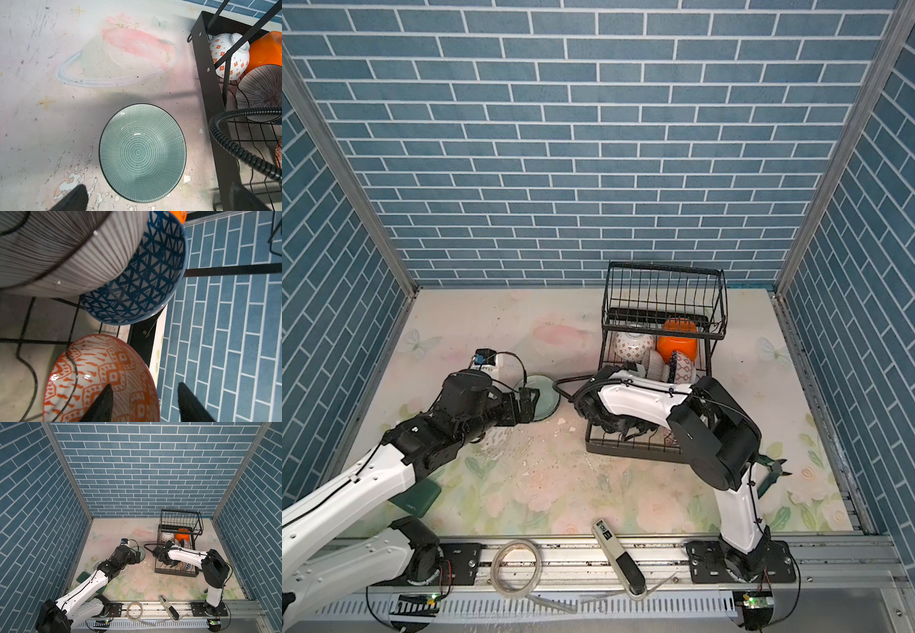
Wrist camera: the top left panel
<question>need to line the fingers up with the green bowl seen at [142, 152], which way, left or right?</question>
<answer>left</answer>
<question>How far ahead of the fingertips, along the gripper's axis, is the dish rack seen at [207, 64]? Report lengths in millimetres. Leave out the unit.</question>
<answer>245</answer>
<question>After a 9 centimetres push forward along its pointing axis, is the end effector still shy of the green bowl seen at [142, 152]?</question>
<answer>Yes</answer>
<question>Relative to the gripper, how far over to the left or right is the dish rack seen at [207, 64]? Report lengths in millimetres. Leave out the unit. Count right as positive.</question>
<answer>107</answer>
